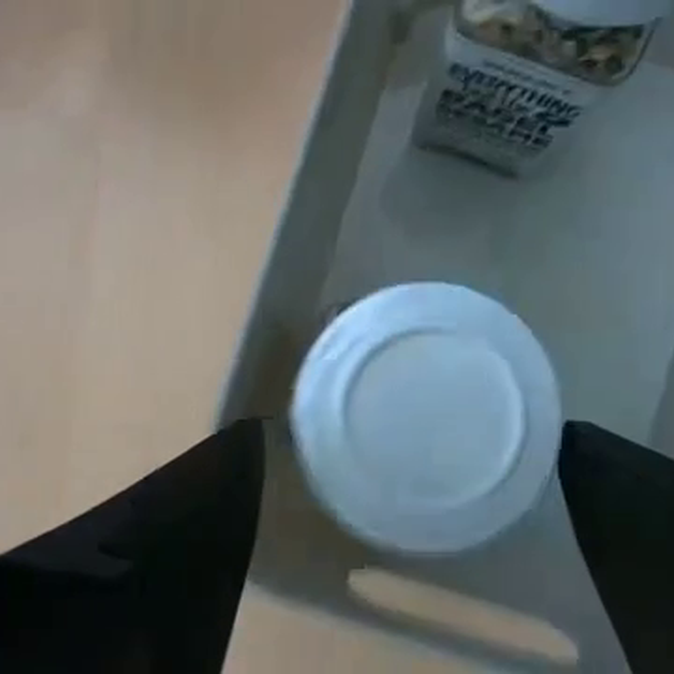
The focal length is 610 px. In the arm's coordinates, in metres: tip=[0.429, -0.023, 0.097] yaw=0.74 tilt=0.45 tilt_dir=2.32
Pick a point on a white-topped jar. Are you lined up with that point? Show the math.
White-topped jar: at (538, 55)
Spot straight below the gripper: (398, 449)
Offset right in the image: about 0.033 m
Offset up in the image: about 0.085 m
Image right, in the arm's axes = (cos(yaw), sin(yaw)) = (cos(0.74), sin(0.74)) = (0.738, 0.674)
Image up, in the arm's axes = (-sin(yaw), cos(yaw)) = (-0.674, 0.738)
Move = offset right * image right + offset up * image up = 0.033 * (0.738, 0.674) + 0.085 * (-0.674, 0.738) = (-0.033, 0.085) m
Target = tip + move = (0.429, -0.023) + (-0.033, 0.085) = (0.396, 0.062) m
Length of the move = sqrt((-0.033)^2 + 0.085^2) = 0.091 m
Lined up (within 0.02 m)? 0.091 >= 0.02, so no
